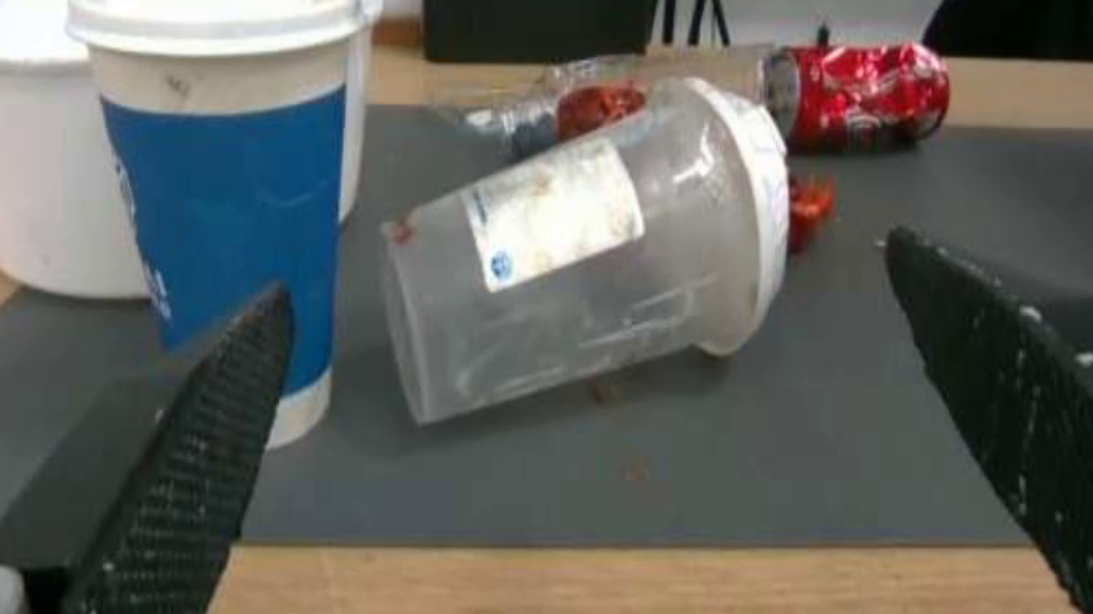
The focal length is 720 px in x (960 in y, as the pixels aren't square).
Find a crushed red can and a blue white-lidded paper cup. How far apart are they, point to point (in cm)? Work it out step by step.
Crushed red can: pixel (842, 97), depth ≈ 51.0 cm
Blue white-lidded paper cup: pixel (219, 38), depth ≈ 19.3 cm
Difference across the image ≈ 31.3 cm
Depth difference = 51.0 - 19.3 = 31.7 cm
Total distance = √(difference across the image² + depth difference²) = √(31.3² + 31.7²) = 44.5 cm
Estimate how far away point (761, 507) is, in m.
0.236
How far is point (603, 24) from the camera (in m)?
0.707
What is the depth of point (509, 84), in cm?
65.6
